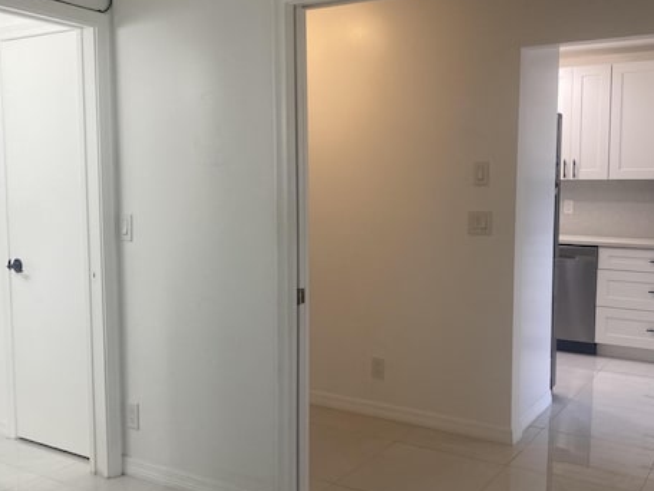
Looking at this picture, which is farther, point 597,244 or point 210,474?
point 597,244

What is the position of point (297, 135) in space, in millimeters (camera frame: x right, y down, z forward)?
(-112, -427, 2695)

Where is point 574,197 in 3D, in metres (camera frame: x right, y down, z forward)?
(2.16, -0.42, 5.88)

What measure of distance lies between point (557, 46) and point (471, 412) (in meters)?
1.98

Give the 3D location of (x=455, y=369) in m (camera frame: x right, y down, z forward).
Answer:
(0.70, 0.68, 3.72)

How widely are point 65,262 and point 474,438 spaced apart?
227cm

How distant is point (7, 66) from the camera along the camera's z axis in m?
3.51

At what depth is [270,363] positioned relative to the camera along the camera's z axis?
2.82 metres

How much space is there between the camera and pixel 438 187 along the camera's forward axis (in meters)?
3.67

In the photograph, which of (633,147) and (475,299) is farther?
(633,147)

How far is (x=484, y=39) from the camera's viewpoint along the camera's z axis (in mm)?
3466

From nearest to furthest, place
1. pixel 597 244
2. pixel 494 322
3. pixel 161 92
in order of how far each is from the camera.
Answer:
pixel 161 92, pixel 494 322, pixel 597 244

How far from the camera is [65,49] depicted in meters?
3.22

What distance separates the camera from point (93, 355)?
10.7ft

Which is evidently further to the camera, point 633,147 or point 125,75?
point 633,147

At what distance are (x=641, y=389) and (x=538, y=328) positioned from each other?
1104 mm

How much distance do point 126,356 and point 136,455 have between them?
1.52 ft

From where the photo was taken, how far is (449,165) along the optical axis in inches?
143

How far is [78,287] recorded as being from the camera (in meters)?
3.32

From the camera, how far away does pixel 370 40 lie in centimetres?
383

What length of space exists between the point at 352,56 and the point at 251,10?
1.25 meters

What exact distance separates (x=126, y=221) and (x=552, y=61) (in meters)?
2.46

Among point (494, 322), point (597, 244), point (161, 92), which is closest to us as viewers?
point (161, 92)
